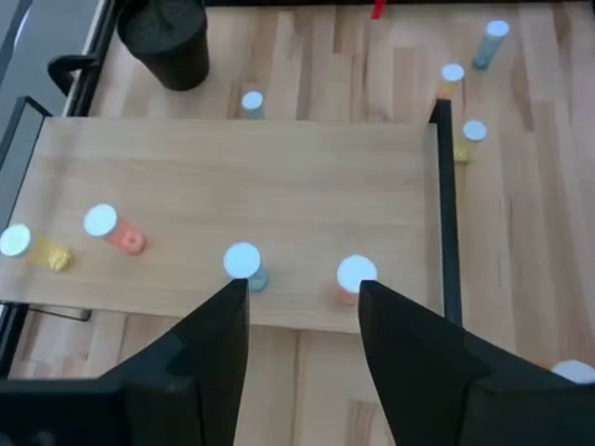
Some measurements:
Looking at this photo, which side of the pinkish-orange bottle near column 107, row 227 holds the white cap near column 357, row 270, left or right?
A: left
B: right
B

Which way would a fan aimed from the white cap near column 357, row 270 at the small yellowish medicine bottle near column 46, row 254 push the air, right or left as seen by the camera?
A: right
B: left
B

